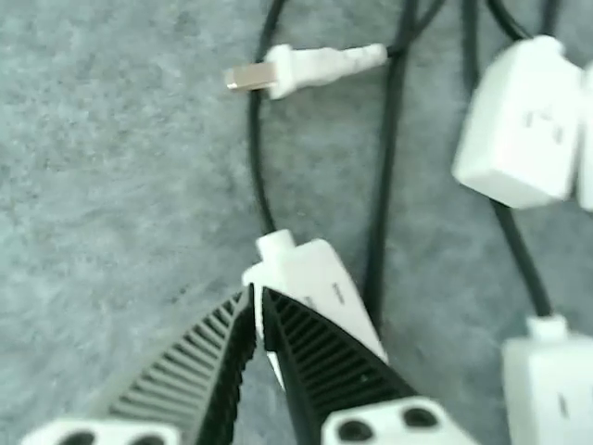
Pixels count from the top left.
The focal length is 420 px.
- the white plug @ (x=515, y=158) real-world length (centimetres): 6.0
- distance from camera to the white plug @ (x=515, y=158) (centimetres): 12.9
